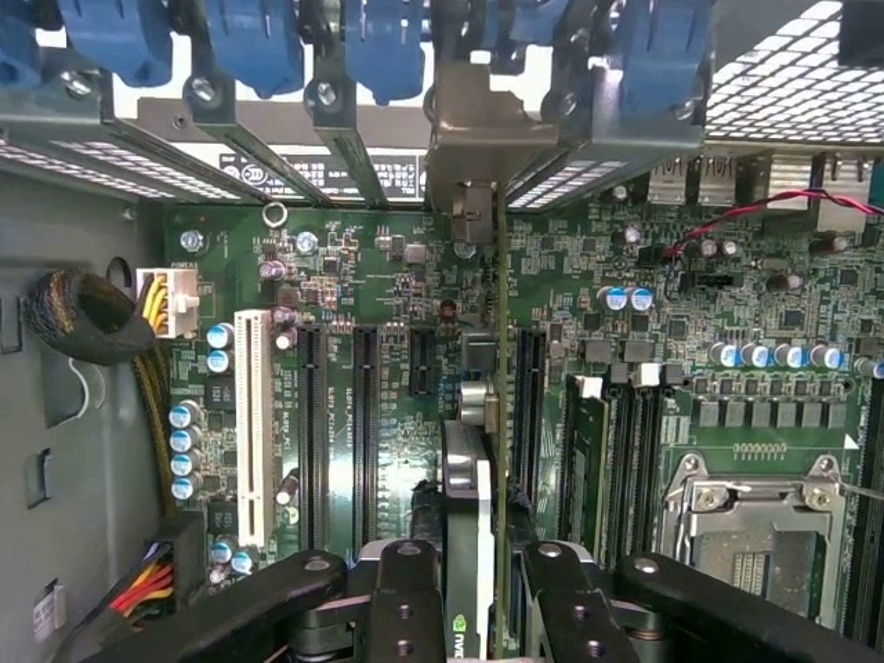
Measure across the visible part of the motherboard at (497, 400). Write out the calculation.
Physical size ≈ 27.3 cm
Edges: (171, 380), (867, 424)
Size in the image = sqrt((867 - 171)^2 + (424 - 380)^2) = 697 px
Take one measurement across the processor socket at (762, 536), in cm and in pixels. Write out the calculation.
Physical size ≈ 7.7 cm
Edges: (660, 528), (842, 543)
Size in the image = sqrt((842 - 660)^2 + (543 - 528)^2) = 183 px
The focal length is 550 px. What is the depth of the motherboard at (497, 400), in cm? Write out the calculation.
Depth = focal length * physical size / size in the image = 550 * 27.3 / 697 = 21.5 cm
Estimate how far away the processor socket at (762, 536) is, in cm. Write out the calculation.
Depth = focal length * physical size / size in the image = 550 * 7.7 / 183 = 23.1 cm
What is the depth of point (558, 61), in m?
0.092
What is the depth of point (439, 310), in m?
0.203
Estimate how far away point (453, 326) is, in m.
0.205
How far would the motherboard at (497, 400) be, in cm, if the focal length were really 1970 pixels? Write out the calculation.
Depth = focal length * physical size / size in the image = 1970 * 27.3 / 697 = 77.2 cm
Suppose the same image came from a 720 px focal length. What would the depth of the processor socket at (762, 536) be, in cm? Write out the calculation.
Depth = focal length * physical size / size in the image = 720 * 7.7 / 183 = 30.3 cm
